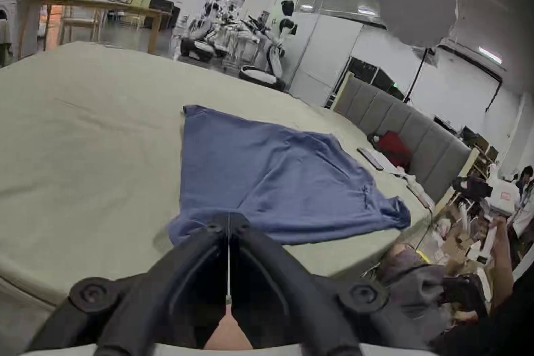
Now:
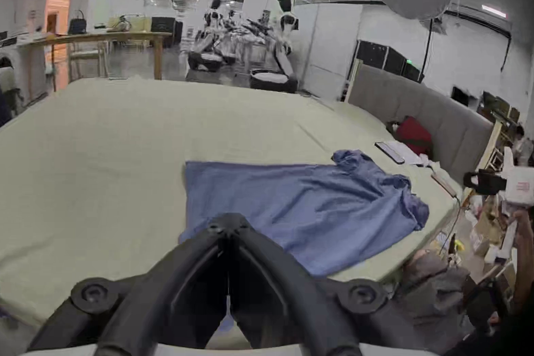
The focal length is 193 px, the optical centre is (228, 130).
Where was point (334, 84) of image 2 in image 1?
[320, 92]
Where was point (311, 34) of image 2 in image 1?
[306, 42]
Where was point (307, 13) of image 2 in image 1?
[306, 21]
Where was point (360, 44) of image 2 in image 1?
[351, 60]
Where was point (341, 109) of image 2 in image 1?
[326, 114]
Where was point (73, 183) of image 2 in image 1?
[64, 131]
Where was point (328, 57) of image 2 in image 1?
[319, 67]
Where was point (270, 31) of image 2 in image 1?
[268, 32]
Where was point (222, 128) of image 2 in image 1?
[219, 106]
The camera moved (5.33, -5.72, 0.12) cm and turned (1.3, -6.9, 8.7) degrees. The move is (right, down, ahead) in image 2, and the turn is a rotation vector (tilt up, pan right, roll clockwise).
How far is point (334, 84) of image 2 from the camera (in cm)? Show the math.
In image 1: (320, 92)
Lens distortion: too large to triangulate
Estimated depth ≈ 285.2 cm
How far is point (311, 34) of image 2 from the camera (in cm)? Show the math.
In image 1: (306, 42)
Lens distortion: too large to triangulate
Estimated depth ≈ 319.0 cm
